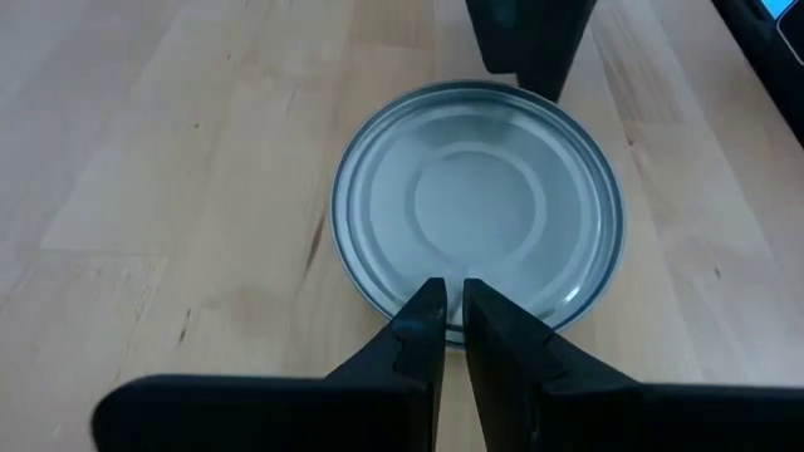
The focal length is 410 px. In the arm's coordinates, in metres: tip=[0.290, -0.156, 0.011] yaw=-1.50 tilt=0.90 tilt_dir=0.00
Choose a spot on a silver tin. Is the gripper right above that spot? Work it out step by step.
Silver tin: at (475, 190)
Going straight down, the gripper lands at: (429, 332)
Offset right in the picture ~ 0.012 m
Offset up in the picture ~ 0.036 m
Picture right, in the arm's axes = (cos(yaw), sin(yaw)) = (cos(-1.50), sin(-1.50)) = (0.071, -0.997)
Picture up, in the arm's axes = (-sin(yaw), cos(yaw)) = (0.997, 0.071)
Move = offset right * picture right + offset up * picture up = 0.012 * (0.071, -0.997) + 0.036 * (0.997, 0.071) = (0.037, -0.009) m
Goal = tip + move = (0.290, -0.156) + (0.037, -0.009) = (0.327, -0.165) m
Distance to move = sqrt(0.037**2 + (-0.009)**2) = 0.038 m
Lined up (within 0.02 m)? 0.038 >= 0.02, so no
